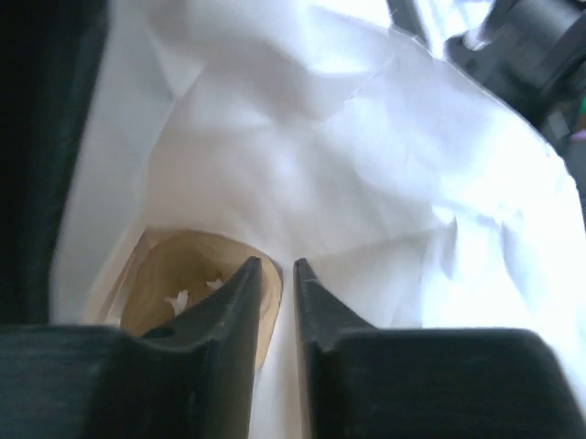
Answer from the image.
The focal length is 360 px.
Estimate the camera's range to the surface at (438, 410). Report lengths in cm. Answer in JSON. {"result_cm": 2.9}
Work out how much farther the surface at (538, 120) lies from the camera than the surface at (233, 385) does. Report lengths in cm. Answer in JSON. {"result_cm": 22.8}
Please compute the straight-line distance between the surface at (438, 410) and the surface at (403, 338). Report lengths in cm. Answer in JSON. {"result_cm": 0.6}
